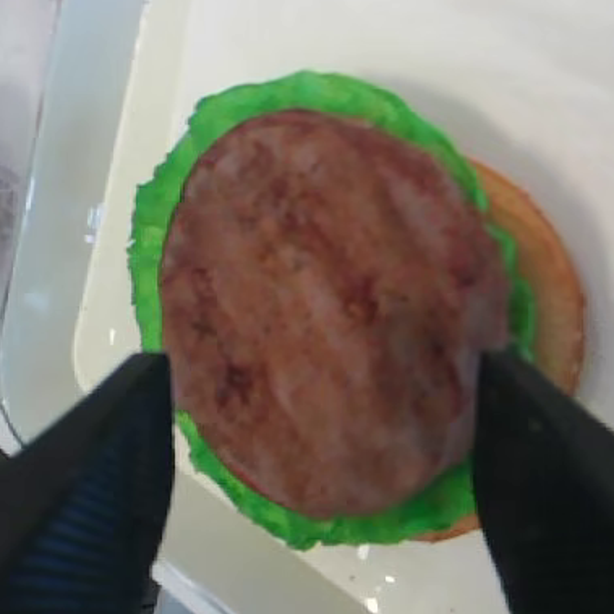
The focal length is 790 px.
Input: Needed: the hand-frame displacement taking the fingertips to the patty. Give it in inches.
Output: 0.1 in to the right, 0.1 in up and 1.6 in forward
